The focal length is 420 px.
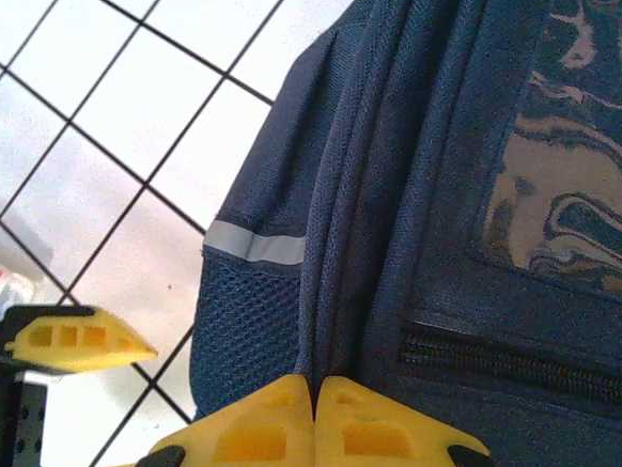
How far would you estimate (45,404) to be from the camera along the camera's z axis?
9.29 inches

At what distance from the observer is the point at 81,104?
1.124ft

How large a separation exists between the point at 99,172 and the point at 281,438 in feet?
1.019

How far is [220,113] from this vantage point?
0.306 meters

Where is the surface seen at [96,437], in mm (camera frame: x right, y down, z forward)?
(-145, 139, 278)

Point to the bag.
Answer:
(388, 198)

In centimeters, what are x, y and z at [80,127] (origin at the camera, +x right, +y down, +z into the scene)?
(-18.6, -8.5, 33.8)

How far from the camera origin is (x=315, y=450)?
2.41 inches

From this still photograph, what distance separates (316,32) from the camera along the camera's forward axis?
0.981 ft

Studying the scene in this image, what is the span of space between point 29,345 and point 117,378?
98 mm

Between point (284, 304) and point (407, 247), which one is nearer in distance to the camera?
point (407, 247)

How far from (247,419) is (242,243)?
76 millimetres

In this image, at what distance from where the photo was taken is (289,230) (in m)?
0.142

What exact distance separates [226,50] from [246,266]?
0.236m

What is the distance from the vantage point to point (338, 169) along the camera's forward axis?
0.312 ft

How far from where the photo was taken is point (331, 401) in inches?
3.03

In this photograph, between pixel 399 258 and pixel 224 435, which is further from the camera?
pixel 399 258
